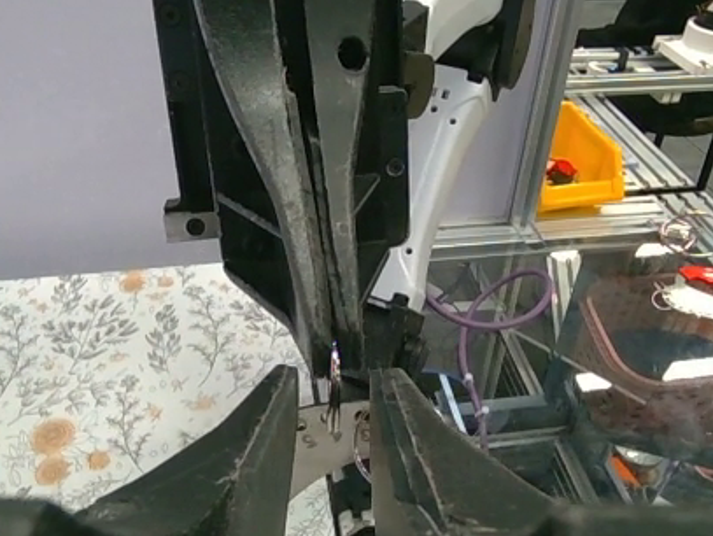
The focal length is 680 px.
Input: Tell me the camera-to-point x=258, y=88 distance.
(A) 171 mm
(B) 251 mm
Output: (A) 171 mm
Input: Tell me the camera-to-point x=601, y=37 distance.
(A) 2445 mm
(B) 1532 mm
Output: (B) 1532 mm
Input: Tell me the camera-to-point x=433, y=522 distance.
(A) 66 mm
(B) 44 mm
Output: (A) 66 mm
